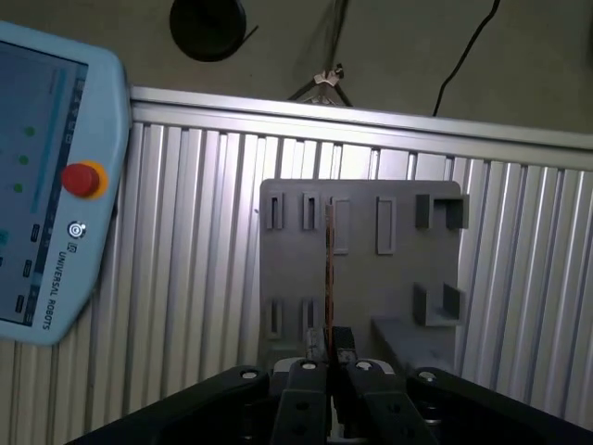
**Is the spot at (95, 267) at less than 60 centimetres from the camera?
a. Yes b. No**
a.

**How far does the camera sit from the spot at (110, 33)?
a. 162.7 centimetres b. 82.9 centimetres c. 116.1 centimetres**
c.

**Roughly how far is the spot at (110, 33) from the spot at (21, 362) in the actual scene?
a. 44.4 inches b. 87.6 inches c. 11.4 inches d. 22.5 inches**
a.

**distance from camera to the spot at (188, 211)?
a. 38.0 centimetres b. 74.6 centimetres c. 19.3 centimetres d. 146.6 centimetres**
a.

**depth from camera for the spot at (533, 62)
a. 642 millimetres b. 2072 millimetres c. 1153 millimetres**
c.

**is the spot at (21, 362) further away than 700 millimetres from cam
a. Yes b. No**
b.

